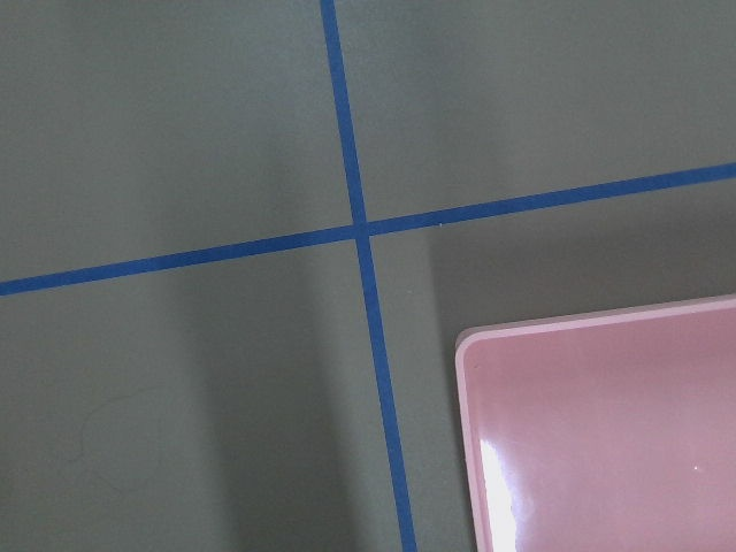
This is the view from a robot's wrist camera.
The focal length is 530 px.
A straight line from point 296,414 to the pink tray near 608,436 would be 22.2 centimetres long.
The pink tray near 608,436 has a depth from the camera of 37.3 centimetres.
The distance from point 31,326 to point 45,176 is 11.2 centimetres.
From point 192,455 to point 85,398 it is 9.1 centimetres.
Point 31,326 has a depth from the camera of 39.7 centimetres.
